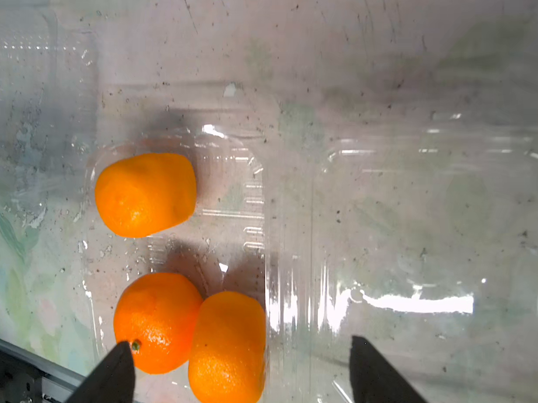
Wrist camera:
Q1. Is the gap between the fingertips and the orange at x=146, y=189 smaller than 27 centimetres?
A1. Yes.

